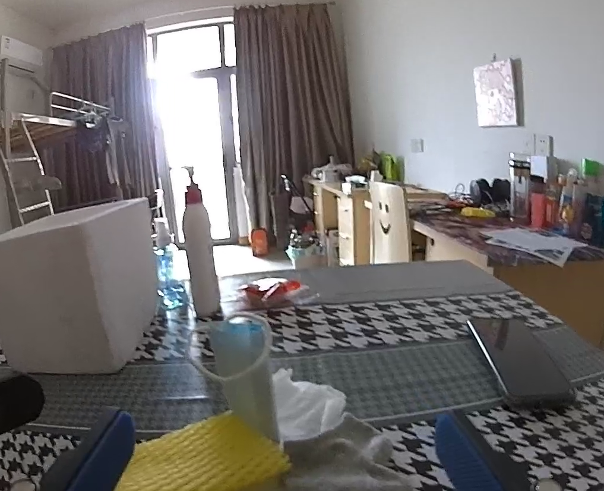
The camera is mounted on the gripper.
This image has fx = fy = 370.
How far is the point at (239, 189) to the point at (48, 458)?
A: 2.356 m B: 3.942 m
-> B
How far from the camera would you say the point at (167, 124) is?
A: 6.074 m B: 3.784 m
-> B
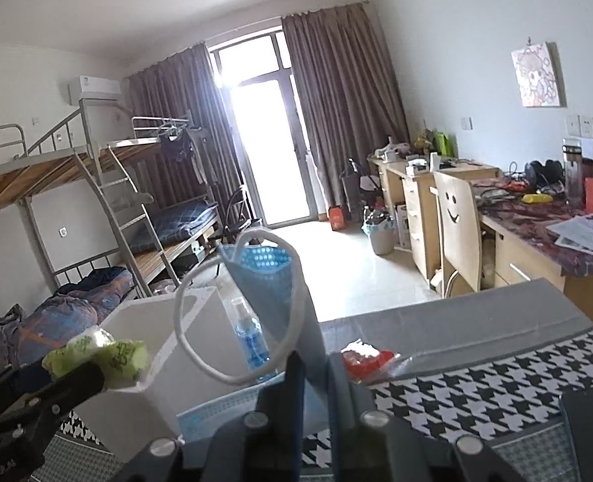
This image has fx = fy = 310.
How far is the point at (266, 120) to the point at (447, 41)?
A: 0.950 m B: 1.547 m C: 2.518 m
-> C
How far from the camera would you say the point at (207, 231) is?
A: 1.085 m B: 3.531 m C: 1.957 m
-> B
